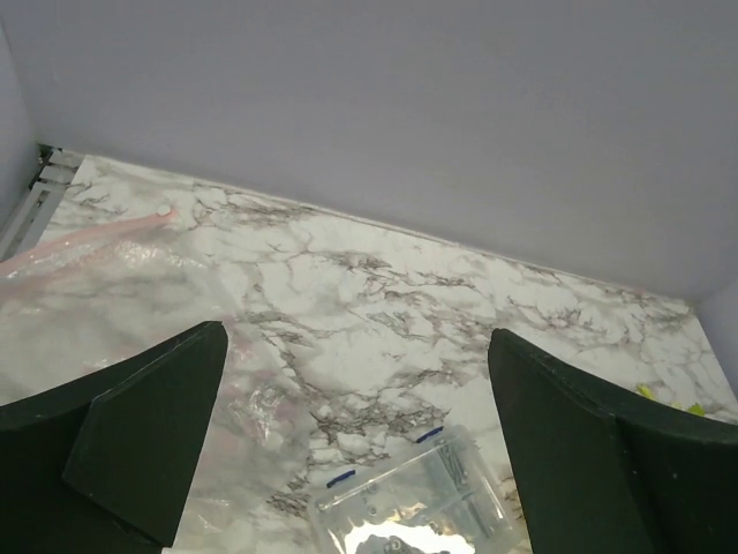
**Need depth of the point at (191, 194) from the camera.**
61.9 centimetres

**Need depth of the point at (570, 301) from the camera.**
78.2 centimetres

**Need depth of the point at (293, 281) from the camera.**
60.2 centimetres

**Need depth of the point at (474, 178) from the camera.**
65.2 centimetres

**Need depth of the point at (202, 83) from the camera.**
52.9 centimetres

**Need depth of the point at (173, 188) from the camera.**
61.4 centimetres

